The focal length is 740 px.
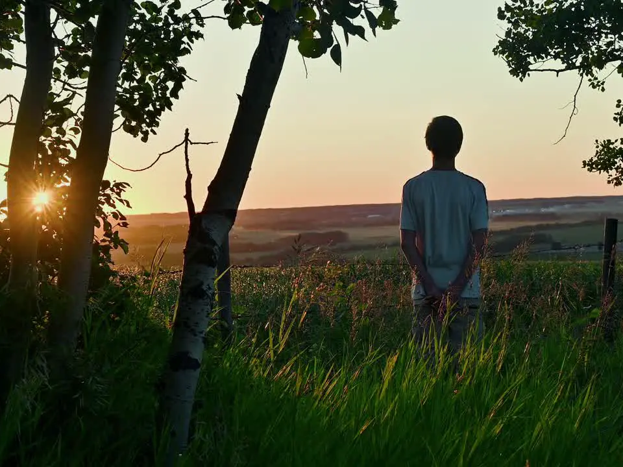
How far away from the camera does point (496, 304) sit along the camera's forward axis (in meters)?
10.3

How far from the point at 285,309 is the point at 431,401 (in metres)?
1.40

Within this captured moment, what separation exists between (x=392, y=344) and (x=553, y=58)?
7.03m

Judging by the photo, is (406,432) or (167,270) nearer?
(406,432)

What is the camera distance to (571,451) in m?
3.83

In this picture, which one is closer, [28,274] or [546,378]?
[28,274]

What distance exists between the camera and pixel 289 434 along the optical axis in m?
3.44

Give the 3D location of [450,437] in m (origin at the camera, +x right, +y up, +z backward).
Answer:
(0.68, -1.00, -3.68)

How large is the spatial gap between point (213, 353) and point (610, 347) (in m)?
4.29

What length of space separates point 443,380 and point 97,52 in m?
2.81

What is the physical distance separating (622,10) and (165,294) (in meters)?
7.61

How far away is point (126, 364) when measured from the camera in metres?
3.83

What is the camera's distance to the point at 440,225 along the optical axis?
4.88m

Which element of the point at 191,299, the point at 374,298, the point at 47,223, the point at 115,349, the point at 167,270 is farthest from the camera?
the point at 167,270

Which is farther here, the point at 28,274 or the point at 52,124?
the point at 52,124

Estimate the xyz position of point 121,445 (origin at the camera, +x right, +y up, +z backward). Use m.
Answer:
(-0.82, -0.92, -3.19)

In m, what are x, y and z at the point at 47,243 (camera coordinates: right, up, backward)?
(-1.79, -0.07, -4.98)

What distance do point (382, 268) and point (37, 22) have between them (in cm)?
943

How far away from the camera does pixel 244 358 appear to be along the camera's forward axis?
4847 mm

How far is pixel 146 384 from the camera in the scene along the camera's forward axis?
11.9 feet

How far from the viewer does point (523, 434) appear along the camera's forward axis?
400 cm

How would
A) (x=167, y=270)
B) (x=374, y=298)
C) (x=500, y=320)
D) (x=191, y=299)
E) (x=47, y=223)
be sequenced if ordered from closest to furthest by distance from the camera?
(x=191, y=299), (x=47, y=223), (x=374, y=298), (x=500, y=320), (x=167, y=270)

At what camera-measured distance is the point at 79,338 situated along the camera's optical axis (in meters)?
4.29
